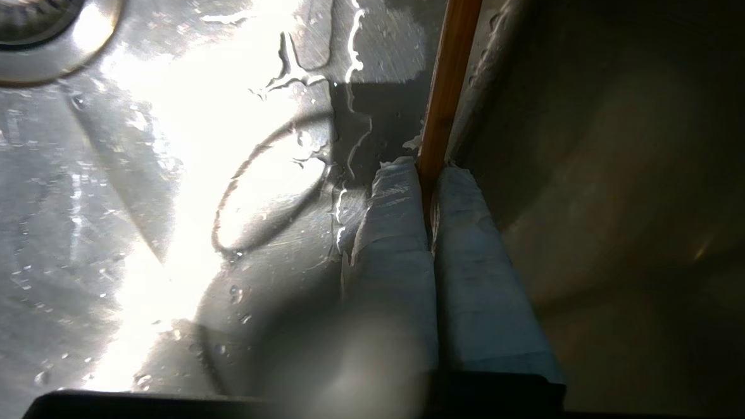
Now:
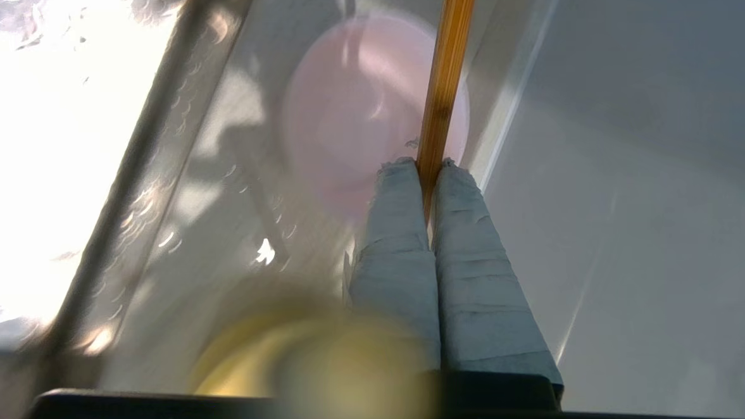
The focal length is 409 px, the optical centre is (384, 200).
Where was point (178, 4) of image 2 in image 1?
out of view
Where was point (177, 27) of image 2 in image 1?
out of view
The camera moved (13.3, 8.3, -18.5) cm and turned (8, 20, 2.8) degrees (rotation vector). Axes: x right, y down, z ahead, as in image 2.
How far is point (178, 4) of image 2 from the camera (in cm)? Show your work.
Match in image 1: out of view, so can't triangulate
Depth by eye ~ 39.8 cm
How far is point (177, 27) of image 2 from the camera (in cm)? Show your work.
Match in image 1: out of view, so can't triangulate
Depth by eye ~ 40.0 cm
